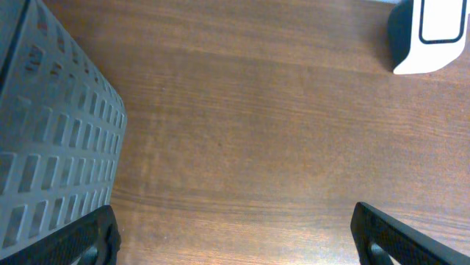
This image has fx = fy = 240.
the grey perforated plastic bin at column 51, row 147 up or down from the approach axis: down
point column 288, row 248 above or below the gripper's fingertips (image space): below
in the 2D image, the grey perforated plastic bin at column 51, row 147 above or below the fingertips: above
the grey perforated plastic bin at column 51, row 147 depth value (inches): 7.9
